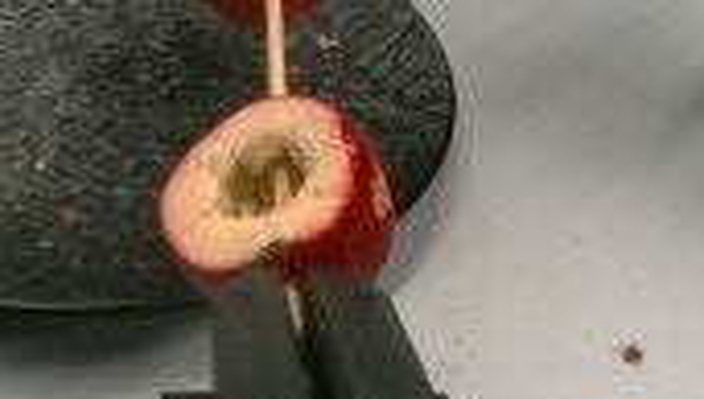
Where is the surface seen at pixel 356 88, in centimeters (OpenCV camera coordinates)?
(0.0, -3.1, 26.2)

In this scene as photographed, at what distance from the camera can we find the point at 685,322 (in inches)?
9.22

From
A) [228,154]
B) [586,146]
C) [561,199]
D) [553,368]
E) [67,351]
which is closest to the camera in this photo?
[228,154]

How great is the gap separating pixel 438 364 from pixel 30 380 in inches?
3.59

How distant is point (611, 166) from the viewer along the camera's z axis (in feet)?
0.926

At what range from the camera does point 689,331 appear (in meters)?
0.233

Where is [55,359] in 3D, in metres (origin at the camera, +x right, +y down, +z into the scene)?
(-0.064, 0.034, 0.183)

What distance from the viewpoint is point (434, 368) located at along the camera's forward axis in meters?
0.206

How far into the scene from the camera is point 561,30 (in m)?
0.346

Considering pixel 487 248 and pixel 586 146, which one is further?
pixel 586 146

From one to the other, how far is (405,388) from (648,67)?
0.907 ft

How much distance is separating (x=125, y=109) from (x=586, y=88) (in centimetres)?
15.6

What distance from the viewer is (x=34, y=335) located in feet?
0.615

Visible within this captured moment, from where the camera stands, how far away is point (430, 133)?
238 mm

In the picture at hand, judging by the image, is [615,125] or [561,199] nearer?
[561,199]

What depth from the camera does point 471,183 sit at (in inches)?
10.37
